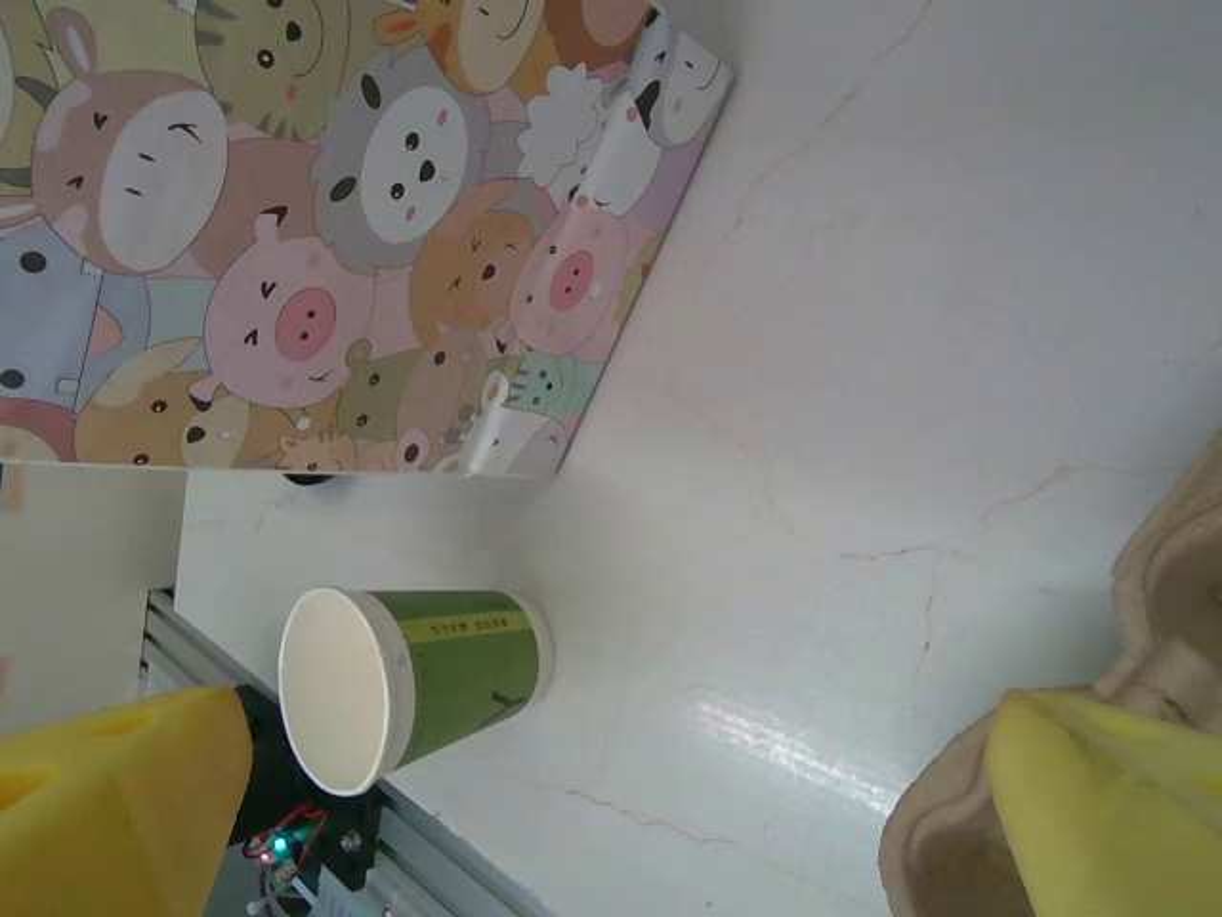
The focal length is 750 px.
**Question:** Which direction, right or left from the camera's perspective, does the lidless green cup travel if someone pushes it directly away from the brown pulp cup carrier?
**Answer:** Left

**Question:** If this photo were flipped top-to-bottom, on which side would the cartoon-printed paper gift bag at (333, 237) appear, right or left?
**Answer:** Left

**Question:** If you cut the photo vertically between the brown pulp cup carrier and the lidless green cup, would the lidless green cup be on the right-hand piece?
**Answer:** No

